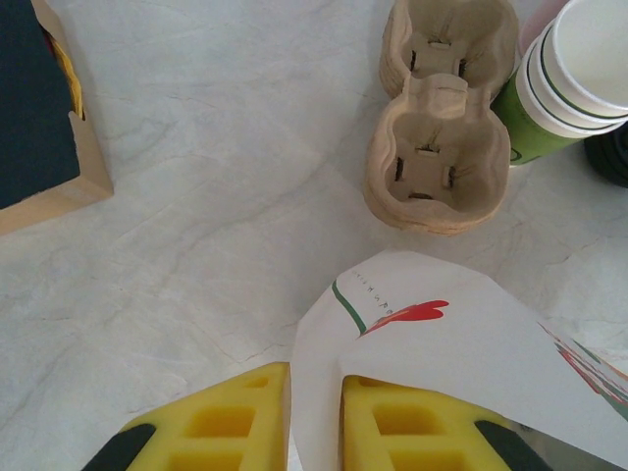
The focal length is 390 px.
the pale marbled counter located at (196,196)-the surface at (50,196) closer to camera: The surface at (50,196)
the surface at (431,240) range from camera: 367 millimeters
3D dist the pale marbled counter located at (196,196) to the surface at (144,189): 50 millimeters
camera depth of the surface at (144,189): 365 millimeters
